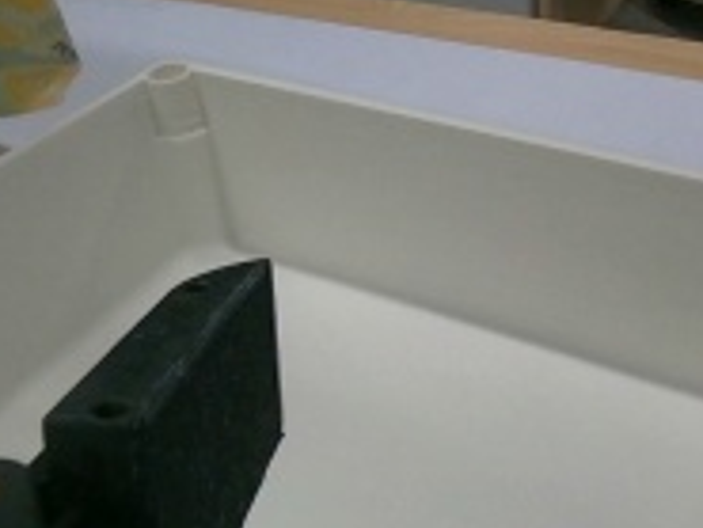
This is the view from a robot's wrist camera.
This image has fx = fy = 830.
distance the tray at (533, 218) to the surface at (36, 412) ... 19 cm
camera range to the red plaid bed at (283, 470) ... Not visible
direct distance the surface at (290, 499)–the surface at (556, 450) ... 9 cm
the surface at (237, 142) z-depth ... 34 cm
